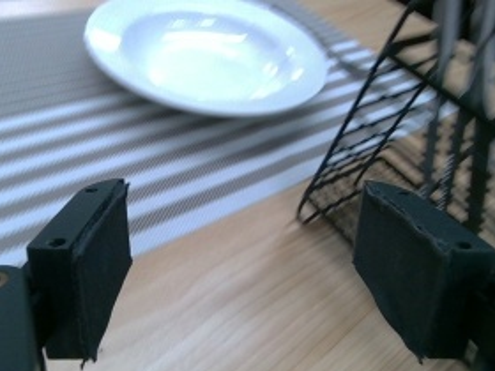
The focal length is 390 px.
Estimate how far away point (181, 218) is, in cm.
24.9
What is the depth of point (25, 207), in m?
0.23
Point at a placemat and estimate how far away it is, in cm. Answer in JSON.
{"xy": [43, 129], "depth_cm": 28.0}
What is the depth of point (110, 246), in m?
0.09
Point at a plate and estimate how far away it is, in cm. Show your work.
Position in the image: (213, 57)
Edge pixels: (92, 58), (324, 58)
Apparent size = 324 - 92 = 232 px
Actual size ≈ 20.2 cm
Depth = focal length * actual size / apparent size = 390 * 20.2 / 232 = 34.0 cm
